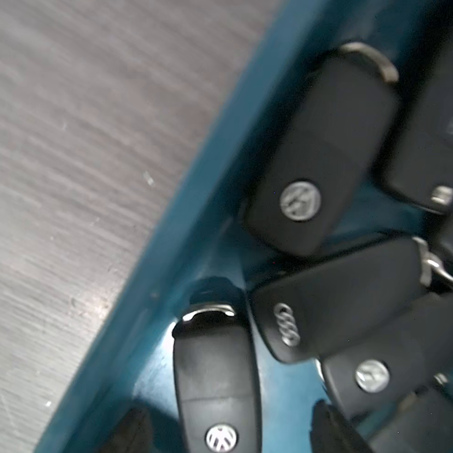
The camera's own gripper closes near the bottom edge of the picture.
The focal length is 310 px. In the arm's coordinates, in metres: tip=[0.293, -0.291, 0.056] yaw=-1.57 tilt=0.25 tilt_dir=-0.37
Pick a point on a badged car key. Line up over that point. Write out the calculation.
Badged car key: at (217, 391)
Spot straight below the gripper: (219, 383)
Gap right in the picture ≈ -0.001 m
Gap up in the picture ≈ -0.003 m
Picture right, in the arm's axes = (cos(yaw), sin(yaw)) = (cos(-1.57), sin(-1.57)) = (0.001, -1.000)
Picture up, in the arm's axes = (-sin(yaw), cos(yaw)) = (1.000, 0.001)
Move = gap right · picture right + gap up · picture up = -0.001 · (0.001, -1.000) + (-0.003) · (1.000, 0.001) = (-0.003, 0.001) m
Target = tip + move = (0.293, -0.291) + (-0.003, 0.001) = (0.290, -0.290) m
Distance to move = √((-0.003)² + 0.001²) = 0.003 m
Already lined up (within 0.02 m)? 0.003 < 0.02, so yes
